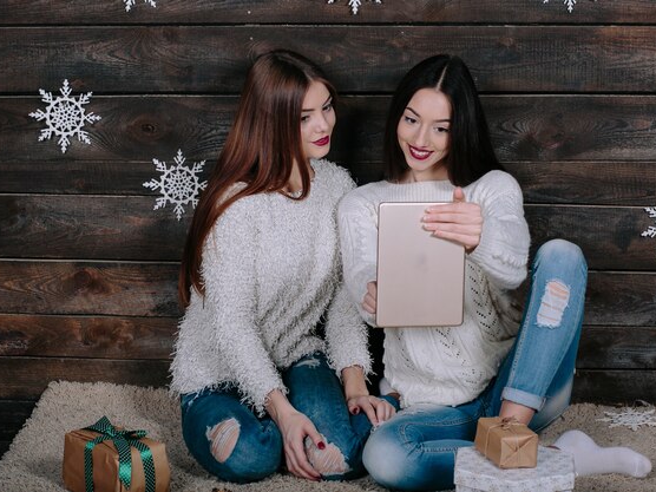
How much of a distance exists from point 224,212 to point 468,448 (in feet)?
2.28

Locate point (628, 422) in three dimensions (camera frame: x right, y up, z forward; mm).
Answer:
(676, -398, 2246)

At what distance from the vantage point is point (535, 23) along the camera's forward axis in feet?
7.31

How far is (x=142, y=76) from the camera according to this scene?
2310 millimetres

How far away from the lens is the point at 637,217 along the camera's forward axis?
2.30 meters

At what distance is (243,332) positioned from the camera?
6.47ft

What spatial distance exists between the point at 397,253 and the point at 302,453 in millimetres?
423

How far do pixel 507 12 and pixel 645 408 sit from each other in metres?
0.98

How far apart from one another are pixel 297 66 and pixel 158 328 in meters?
0.78

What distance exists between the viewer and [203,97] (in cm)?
231

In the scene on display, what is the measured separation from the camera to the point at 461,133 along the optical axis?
197cm

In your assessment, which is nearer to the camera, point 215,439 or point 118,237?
point 215,439

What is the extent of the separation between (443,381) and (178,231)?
0.76 meters

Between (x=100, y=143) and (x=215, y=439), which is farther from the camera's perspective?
(x=100, y=143)

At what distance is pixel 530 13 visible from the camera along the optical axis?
2221 millimetres

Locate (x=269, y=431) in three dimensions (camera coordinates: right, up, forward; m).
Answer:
(-0.11, -0.35, 1.92)

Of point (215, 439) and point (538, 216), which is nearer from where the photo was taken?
point (215, 439)

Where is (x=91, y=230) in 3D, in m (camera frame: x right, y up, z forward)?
(-0.56, 0.04, 2.40)

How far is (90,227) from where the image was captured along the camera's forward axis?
7.86 ft

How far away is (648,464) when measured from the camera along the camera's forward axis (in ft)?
6.42

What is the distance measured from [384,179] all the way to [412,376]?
42cm
